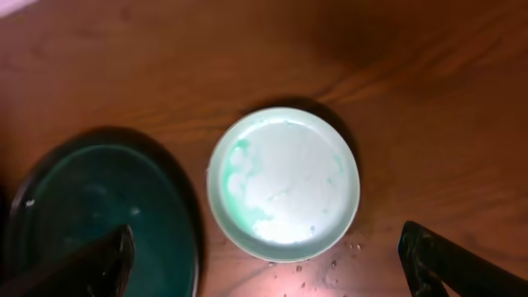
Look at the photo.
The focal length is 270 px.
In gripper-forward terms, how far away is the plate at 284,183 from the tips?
22.1 centimeters
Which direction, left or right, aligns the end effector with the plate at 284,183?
right
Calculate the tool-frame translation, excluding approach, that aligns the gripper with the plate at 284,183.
right: 2.7 centimeters, then down: 11.3 centimeters
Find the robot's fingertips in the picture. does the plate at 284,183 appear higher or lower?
higher
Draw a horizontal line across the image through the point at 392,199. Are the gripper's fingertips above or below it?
below
